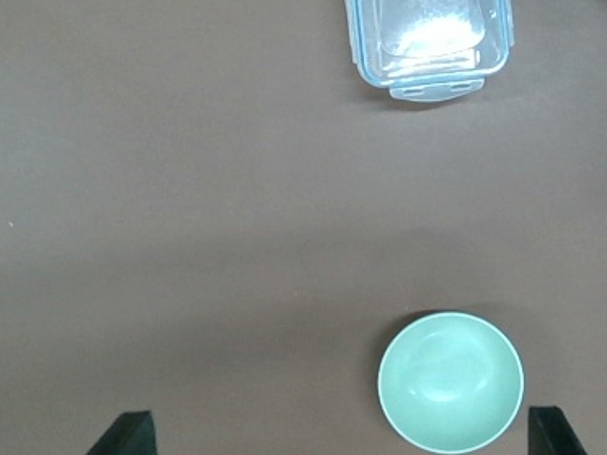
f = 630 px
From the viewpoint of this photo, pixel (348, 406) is 650 mm away.
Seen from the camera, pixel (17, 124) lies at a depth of 660 mm.
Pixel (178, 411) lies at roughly 678 mm from the camera.
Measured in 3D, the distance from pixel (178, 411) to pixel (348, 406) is 174 mm.
